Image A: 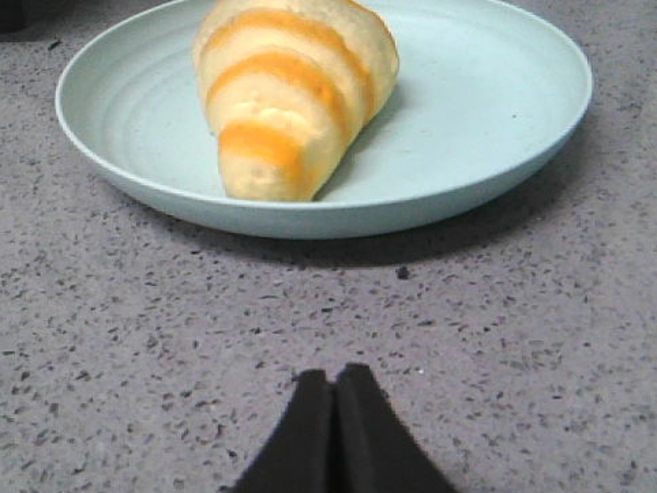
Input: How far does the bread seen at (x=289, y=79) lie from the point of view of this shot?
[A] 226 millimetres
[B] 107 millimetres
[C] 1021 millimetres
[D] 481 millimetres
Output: A
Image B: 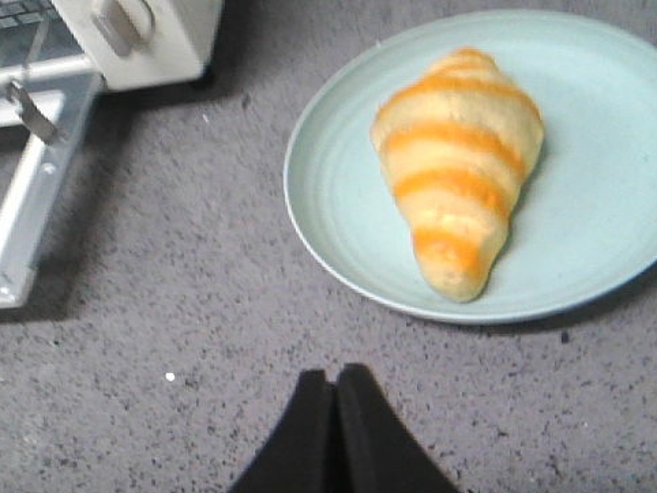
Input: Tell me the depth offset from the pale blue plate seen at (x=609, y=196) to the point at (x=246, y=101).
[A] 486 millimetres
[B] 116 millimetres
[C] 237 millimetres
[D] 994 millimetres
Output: B
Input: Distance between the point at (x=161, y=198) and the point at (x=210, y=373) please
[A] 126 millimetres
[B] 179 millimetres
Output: A
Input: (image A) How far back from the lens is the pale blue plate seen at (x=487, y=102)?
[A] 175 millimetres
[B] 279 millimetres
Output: B
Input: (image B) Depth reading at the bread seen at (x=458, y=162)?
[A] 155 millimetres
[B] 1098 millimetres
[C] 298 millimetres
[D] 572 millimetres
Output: C
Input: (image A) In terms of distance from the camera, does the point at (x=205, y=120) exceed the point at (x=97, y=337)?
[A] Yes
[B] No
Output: A
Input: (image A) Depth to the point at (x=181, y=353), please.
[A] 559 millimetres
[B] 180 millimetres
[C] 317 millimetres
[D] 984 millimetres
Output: B
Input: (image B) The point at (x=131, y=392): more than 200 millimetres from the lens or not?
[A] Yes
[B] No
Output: A
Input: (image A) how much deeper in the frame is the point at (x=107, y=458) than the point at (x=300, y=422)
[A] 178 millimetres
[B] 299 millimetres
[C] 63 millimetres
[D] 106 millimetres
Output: C
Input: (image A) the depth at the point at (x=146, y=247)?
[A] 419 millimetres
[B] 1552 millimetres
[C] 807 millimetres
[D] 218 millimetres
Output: D
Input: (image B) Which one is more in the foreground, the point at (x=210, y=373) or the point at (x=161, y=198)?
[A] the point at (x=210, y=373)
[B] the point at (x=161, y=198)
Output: A
